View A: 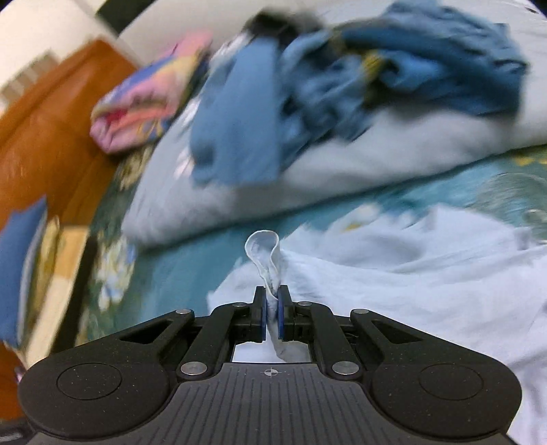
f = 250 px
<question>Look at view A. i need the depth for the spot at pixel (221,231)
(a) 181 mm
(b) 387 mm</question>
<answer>b</answer>
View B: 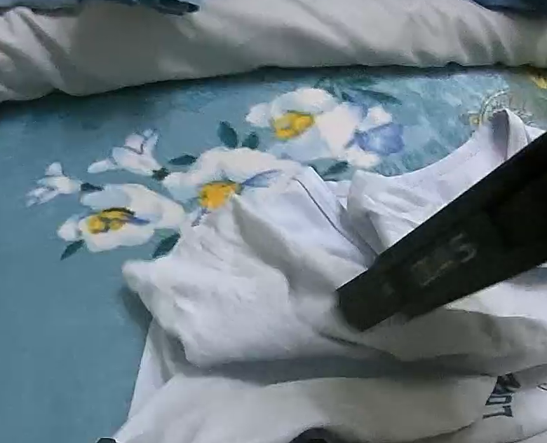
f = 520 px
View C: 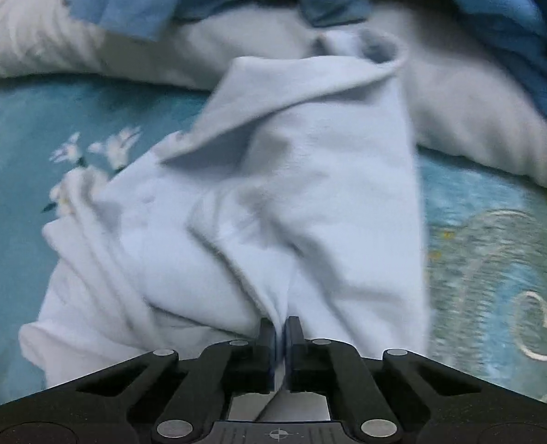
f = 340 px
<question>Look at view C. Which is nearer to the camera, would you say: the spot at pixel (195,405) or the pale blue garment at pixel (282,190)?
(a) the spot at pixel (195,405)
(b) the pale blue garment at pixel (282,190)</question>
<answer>a</answer>
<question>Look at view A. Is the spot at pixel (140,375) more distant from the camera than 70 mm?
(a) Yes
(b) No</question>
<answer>b</answer>
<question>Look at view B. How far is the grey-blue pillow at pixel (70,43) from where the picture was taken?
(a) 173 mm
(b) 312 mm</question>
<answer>b</answer>
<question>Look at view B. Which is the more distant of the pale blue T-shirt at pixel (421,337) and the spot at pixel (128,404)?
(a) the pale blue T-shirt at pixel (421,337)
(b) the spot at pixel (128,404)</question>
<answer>b</answer>
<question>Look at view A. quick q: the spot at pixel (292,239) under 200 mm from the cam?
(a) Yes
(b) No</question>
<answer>b</answer>
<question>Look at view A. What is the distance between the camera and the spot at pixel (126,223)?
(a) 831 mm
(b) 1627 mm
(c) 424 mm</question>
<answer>c</answer>
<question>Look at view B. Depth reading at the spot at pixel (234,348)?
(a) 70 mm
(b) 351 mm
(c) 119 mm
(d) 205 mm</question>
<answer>d</answer>
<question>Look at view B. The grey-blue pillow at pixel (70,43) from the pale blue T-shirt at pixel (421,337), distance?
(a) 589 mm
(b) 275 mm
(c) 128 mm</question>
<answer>b</answer>
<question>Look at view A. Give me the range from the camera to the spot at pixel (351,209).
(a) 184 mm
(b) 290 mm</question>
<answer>b</answer>
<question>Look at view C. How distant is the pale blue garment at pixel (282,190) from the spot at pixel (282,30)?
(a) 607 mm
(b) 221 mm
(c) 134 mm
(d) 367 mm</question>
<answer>c</answer>
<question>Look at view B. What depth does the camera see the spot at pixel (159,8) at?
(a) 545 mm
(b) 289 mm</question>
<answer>b</answer>
